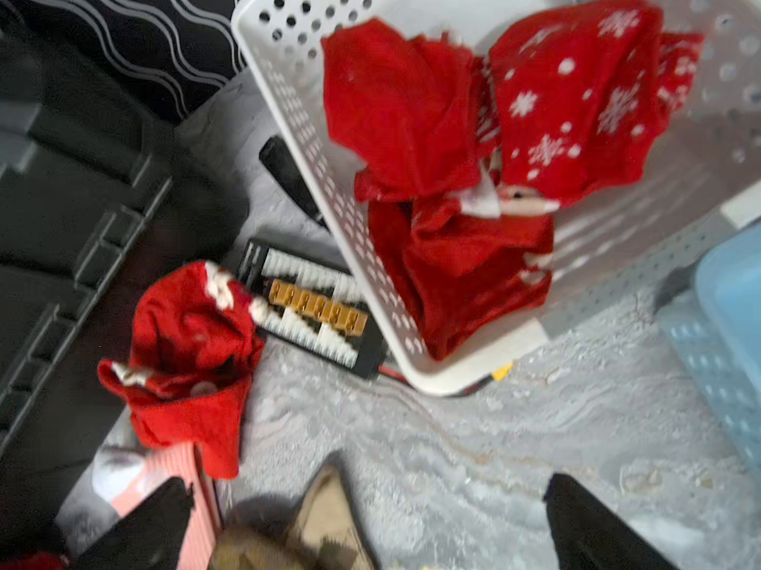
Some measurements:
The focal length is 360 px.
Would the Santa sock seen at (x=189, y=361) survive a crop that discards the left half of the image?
No.
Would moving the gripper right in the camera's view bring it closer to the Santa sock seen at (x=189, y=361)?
No.
